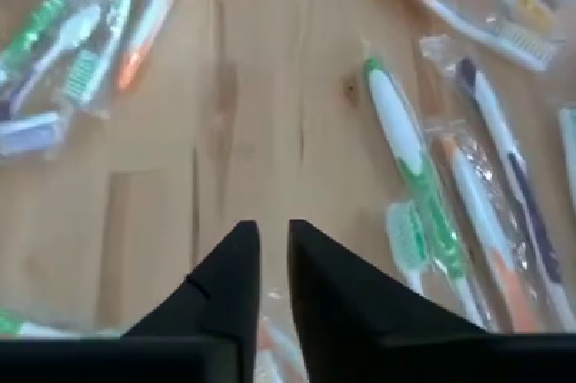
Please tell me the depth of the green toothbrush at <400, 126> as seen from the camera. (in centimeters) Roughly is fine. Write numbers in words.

Twenty-three centimetres.

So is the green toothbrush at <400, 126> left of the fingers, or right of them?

Right.

